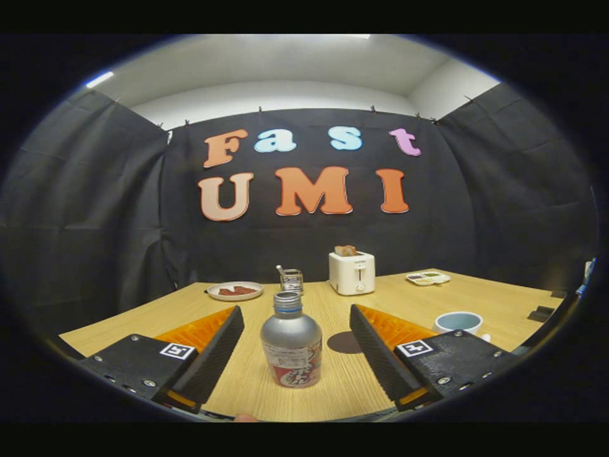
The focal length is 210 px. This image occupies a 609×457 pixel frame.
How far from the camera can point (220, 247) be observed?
0.796 meters

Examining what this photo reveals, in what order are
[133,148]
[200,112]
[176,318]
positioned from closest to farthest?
[176,318], [133,148], [200,112]

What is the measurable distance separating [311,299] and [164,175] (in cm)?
89.8

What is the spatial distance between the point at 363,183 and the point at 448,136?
2.215 feet

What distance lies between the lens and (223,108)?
1.051m

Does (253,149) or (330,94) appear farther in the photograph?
(330,94)

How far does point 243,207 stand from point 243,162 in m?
0.223

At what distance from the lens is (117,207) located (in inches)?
22.57

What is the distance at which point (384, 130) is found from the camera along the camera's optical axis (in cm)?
84.5

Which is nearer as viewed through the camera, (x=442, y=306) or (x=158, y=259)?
(x=442, y=306)

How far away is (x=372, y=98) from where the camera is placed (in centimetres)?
115.4

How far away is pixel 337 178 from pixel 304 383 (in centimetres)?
78.5

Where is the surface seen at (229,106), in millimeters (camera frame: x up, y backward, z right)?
(915, -1056, -460)

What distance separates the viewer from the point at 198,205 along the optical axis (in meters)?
0.801

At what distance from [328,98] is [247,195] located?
0.993 meters

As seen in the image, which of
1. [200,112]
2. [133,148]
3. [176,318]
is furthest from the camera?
[200,112]

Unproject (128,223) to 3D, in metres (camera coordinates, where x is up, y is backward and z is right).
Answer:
(0.037, -0.642, -0.734)

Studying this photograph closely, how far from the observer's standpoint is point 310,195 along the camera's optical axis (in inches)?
31.92

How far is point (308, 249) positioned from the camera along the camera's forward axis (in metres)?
0.800

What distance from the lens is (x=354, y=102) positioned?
3.717ft

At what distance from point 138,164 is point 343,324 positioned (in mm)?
1038

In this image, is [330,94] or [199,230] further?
[330,94]

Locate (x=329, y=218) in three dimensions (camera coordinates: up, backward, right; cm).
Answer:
(4.7, -80.8, 9.8)
